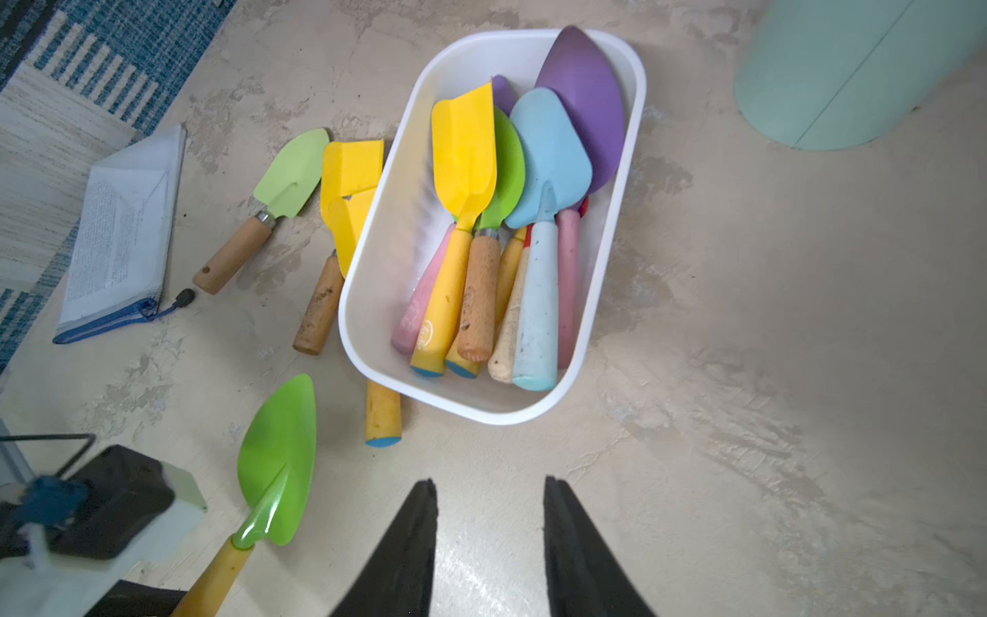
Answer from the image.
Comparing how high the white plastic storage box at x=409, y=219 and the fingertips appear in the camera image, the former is higher.
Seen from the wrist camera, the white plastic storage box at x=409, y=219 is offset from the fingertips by 0.063 m to the left.
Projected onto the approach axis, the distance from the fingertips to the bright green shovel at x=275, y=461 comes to 0.094 m.
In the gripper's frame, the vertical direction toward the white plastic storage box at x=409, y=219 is up.
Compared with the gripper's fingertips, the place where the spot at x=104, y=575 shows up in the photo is lower.
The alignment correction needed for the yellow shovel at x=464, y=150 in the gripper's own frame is 0.020 m to the left and 0.068 m up.
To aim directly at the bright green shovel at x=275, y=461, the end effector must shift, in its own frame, down.
